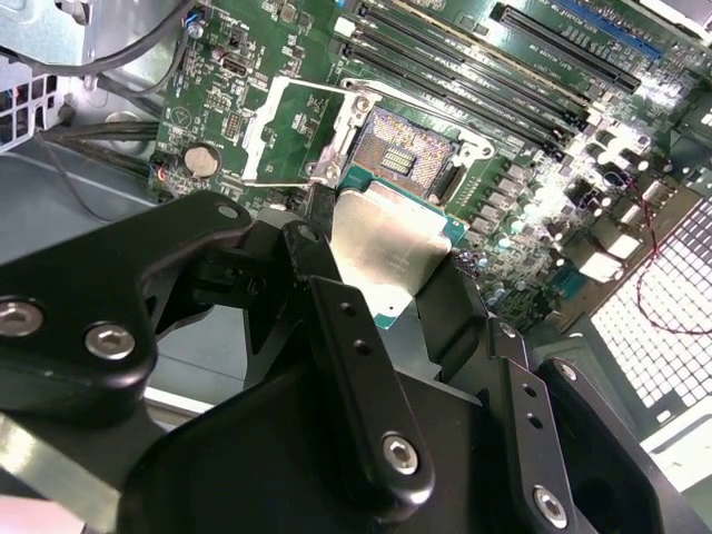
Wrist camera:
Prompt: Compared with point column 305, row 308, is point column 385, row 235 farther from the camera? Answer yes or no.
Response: yes

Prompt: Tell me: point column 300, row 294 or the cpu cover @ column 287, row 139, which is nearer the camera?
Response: point column 300, row 294

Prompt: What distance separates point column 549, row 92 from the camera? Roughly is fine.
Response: ~25 cm

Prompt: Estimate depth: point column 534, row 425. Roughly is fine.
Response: ~9 cm

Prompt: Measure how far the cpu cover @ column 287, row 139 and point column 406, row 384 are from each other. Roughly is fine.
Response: ~22 cm

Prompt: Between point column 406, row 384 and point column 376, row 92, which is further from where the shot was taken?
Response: point column 376, row 92

